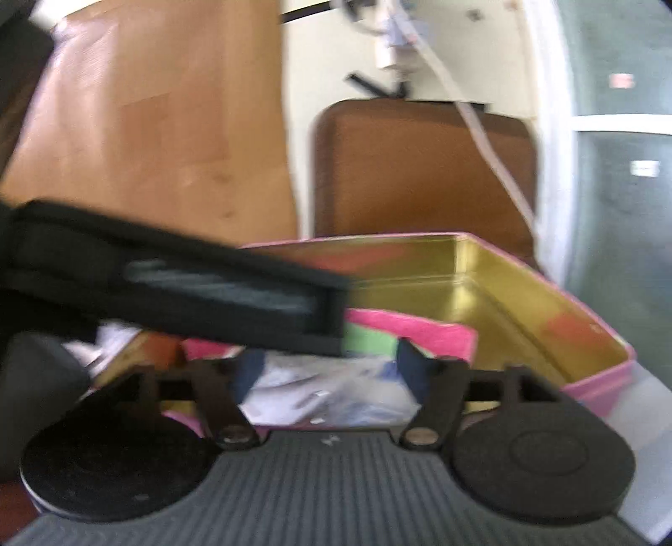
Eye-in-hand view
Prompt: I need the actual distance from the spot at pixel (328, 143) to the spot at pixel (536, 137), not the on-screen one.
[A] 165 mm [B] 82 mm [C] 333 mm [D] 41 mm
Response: C

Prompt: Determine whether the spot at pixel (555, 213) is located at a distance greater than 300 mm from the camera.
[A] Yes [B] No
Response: A

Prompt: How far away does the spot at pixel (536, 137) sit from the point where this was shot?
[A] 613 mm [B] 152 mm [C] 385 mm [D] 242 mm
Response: C

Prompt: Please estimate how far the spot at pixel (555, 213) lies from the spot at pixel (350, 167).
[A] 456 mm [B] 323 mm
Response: B

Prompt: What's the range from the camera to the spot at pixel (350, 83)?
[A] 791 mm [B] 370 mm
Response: B

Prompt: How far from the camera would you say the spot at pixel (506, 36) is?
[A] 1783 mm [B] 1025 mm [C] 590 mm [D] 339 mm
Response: D

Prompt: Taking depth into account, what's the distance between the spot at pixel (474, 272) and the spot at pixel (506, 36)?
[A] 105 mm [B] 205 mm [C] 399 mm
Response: C

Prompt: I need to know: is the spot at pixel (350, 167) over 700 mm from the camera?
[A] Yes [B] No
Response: B

